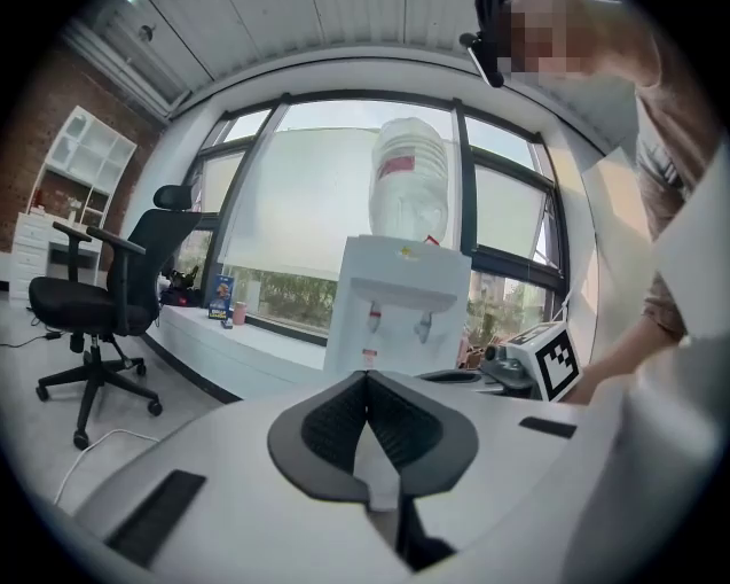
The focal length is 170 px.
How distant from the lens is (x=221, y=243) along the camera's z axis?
3.447ft

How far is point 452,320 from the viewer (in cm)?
36.7

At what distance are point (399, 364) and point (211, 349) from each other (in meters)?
0.937

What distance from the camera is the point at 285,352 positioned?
72.9cm

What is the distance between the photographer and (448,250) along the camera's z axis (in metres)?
0.364

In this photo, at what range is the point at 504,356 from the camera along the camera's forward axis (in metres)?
0.163

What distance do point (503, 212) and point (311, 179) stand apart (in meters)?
1.417

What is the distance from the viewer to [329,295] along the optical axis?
1.053 meters

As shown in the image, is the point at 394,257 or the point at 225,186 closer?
the point at 394,257

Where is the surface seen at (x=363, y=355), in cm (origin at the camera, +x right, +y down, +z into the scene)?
(-0.3, 15.0, 39.9)

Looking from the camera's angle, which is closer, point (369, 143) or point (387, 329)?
point (387, 329)

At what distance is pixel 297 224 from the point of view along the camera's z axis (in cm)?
106.9

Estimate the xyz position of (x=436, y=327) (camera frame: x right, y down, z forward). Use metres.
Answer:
(0.168, 0.084, 0.389)

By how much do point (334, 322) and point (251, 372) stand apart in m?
0.616

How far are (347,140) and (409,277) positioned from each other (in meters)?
1.357

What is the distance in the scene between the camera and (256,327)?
0.972 meters

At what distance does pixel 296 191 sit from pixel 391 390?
1360mm

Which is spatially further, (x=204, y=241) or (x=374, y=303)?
(x=204, y=241)

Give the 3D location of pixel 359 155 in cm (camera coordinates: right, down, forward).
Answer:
(-4.0, -99.0, 105.9)

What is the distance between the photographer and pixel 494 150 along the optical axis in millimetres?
977

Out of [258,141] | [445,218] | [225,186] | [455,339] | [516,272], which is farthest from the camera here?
[225,186]

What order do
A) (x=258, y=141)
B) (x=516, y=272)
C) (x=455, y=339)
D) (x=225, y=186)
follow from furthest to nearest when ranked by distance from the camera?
(x=225, y=186)
(x=258, y=141)
(x=516, y=272)
(x=455, y=339)

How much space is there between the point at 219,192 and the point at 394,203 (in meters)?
1.758
